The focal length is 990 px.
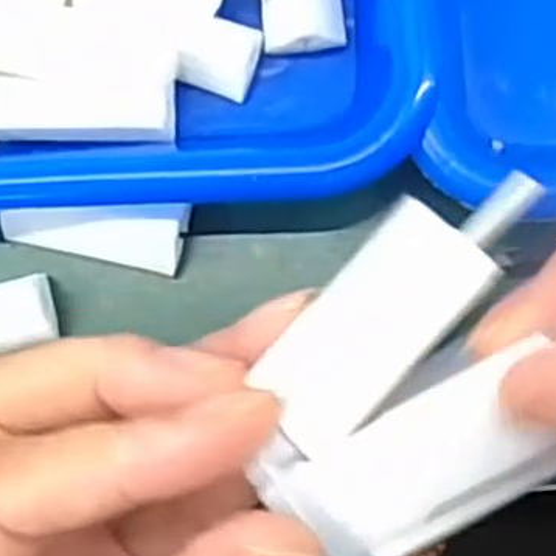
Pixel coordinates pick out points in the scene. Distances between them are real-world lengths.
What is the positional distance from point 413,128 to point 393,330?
0.073 m

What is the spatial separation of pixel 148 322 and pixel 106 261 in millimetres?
20

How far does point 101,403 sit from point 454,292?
0.067m

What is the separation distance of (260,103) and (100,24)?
0.143ft

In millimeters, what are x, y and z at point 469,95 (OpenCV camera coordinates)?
(49, -47, 251)

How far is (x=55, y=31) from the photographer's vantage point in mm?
243

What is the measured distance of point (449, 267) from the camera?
16.9cm

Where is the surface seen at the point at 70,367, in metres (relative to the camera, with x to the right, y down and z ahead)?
(-0.038, 0.017, 0.185)

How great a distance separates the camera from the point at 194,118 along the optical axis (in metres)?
0.253

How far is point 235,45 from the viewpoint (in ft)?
0.797

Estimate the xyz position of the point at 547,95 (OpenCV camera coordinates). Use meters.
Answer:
(0.069, -0.047, 0.250)

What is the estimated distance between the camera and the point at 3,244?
0.849ft

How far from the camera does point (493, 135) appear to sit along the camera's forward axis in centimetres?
24.9

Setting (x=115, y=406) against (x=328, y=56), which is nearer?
(x=115, y=406)

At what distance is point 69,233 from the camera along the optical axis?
253mm

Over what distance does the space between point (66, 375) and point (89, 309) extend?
81 mm

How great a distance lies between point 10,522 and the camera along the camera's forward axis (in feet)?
0.521

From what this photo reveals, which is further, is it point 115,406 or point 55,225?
point 55,225

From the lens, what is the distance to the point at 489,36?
25.4 cm
